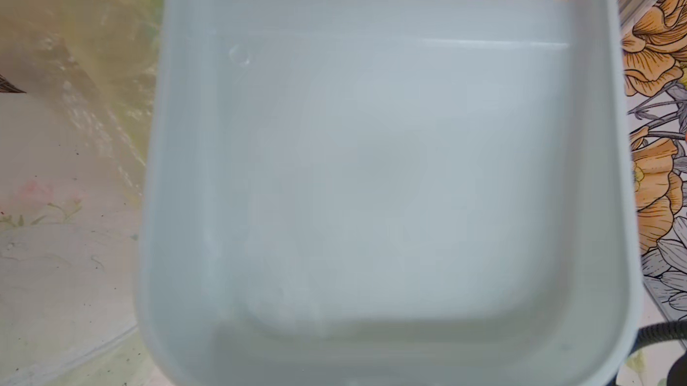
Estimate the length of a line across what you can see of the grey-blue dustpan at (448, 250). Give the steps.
Real size ~ 12.0 cm
Opposite edges: (141, 231), (639, 262)
Apparent size = sqrt((639 - 141)**2 + (262 - 231)**2) = 499 px
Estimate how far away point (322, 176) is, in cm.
10.2
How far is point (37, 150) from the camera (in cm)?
33.8
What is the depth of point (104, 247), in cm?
32.0
